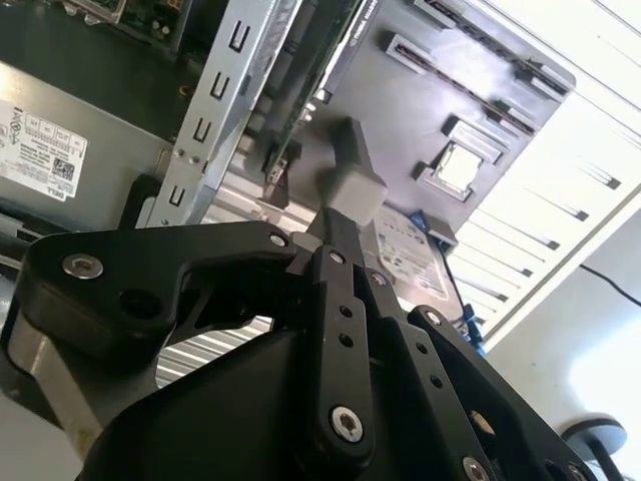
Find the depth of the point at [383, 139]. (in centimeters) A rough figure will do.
35 cm
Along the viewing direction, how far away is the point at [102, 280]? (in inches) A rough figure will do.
3 in
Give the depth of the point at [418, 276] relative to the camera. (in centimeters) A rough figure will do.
30 cm
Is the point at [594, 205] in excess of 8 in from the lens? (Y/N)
Y
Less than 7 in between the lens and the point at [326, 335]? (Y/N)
Y
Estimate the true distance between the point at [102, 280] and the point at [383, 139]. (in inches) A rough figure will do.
12 in
